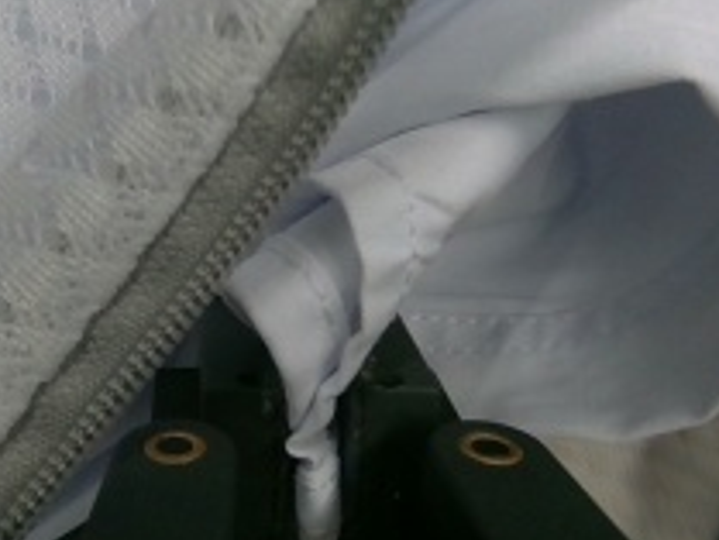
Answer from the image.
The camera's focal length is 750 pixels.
How far does the surface at x=462, y=479 lie from the point of view of this shot in cm? Use a full sentence.
The camera sees the surface at x=462, y=479 at a depth of 6.6 centimetres.
Work out whether the surface at x=466, y=22 or the surface at x=404, y=414 is the more distant one. Use a full sentence.
Comparing how far the surface at x=466, y=22 and the surface at x=404, y=414 are from the camera, the farther is the surface at x=466, y=22.
Work out how far the surface at x=373, y=376 is from the camera's viewpoint. Give it in cm. Use a full sentence.
The depth at the surface at x=373, y=376 is 8.1 centimetres.
Depth estimate for the surface at x=380, y=297, please. Give it in cm. Use a full sentence.
Measured from the camera, the surface at x=380, y=297 is 8.8 centimetres away.
Can you tell how far the surface at x=249, y=362 is from the camera in cm? Use a full sentence.
The z-distance from the camera to the surface at x=249, y=362 is 9.0 centimetres.
How much distance separates the camera from the surface at x=362, y=479 in cm? Use a full sentence.
The distance between the camera and the surface at x=362, y=479 comes out to 7.6 centimetres.
Using depth, how far is the surface at x=404, y=414 from the surface at x=466, y=22 in cm? Use a full sentence.
The distance from the surface at x=404, y=414 to the surface at x=466, y=22 is 5.2 centimetres.
Measure the surface at x=380, y=297 to the surface at x=462, y=479, straight line. Give it in cm. Use a full sentence.
The surface at x=380, y=297 and the surface at x=462, y=479 are 2.7 centimetres apart.
